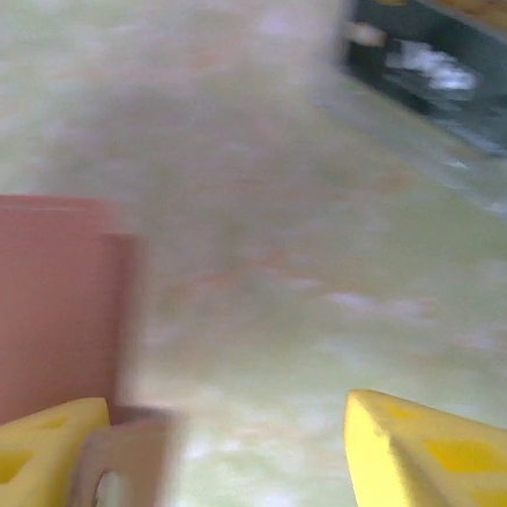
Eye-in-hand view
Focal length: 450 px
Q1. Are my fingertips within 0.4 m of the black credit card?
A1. Yes

